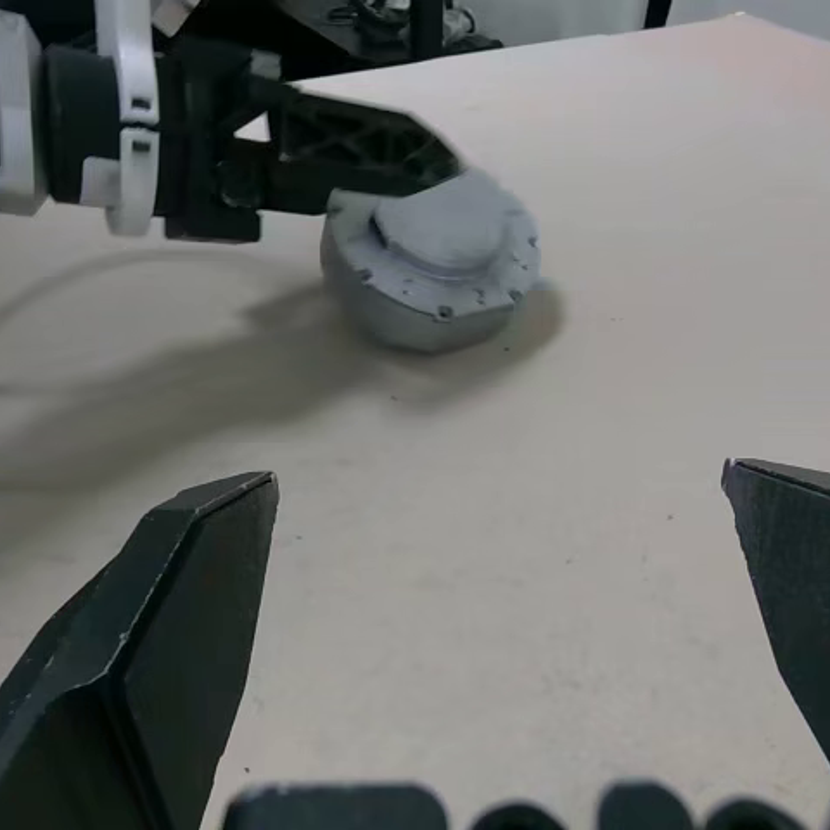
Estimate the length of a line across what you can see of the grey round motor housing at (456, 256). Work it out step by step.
Actual size ≈ 9.0 cm
Opposite edges: (329, 286), (538, 238)
Size in the image = √((538 − 329)² + (286 − 238)²) = 214 px
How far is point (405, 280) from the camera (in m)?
0.26
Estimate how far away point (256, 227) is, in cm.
23.7
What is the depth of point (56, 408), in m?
0.26
